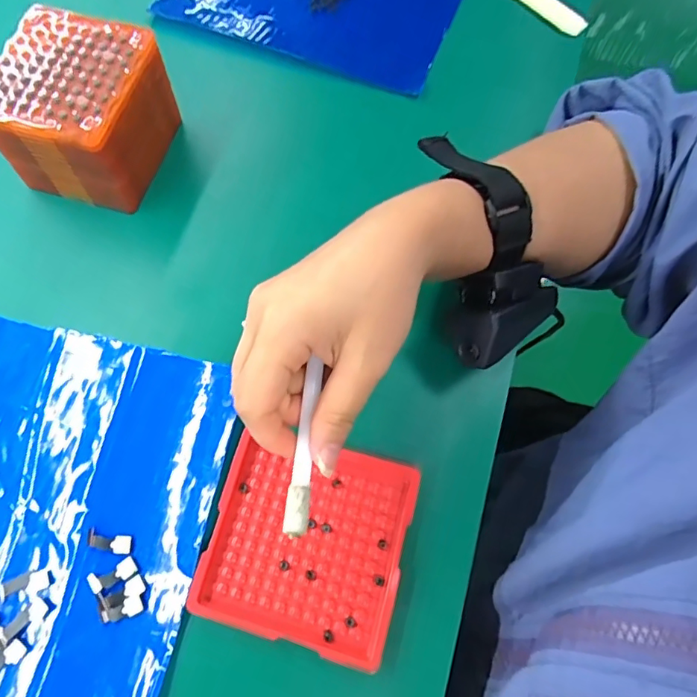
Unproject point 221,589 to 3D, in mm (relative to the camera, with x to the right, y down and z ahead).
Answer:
(-67, 127, 260)

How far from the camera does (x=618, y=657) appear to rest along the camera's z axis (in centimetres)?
20.4

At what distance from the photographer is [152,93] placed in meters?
0.32

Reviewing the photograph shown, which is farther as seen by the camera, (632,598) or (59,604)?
(59,604)

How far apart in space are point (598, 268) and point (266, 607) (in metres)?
0.26

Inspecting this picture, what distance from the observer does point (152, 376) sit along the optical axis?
298 mm

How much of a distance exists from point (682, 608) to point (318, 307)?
18.1cm

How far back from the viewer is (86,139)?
0.910ft

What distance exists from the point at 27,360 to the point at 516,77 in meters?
0.45

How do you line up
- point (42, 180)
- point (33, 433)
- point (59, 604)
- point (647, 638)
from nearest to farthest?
point (647, 638), point (59, 604), point (33, 433), point (42, 180)

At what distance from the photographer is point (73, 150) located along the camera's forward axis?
28.5 centimetres

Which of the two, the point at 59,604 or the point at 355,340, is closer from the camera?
the point at 355,340

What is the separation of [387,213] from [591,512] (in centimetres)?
16.8

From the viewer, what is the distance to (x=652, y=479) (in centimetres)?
23.2

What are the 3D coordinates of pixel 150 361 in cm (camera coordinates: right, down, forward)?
(-12.1, 0.8, 30.0)

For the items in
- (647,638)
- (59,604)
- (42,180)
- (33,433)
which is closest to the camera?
(647,638)

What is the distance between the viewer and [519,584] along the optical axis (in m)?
0.26

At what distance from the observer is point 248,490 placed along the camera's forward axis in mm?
277

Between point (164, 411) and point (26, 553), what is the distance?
10.4 centimetres

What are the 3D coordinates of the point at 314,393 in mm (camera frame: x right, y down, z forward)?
(-16, 21, 236)

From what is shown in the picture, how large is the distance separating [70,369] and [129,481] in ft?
0.26

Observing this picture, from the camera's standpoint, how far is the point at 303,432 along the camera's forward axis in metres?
0.23
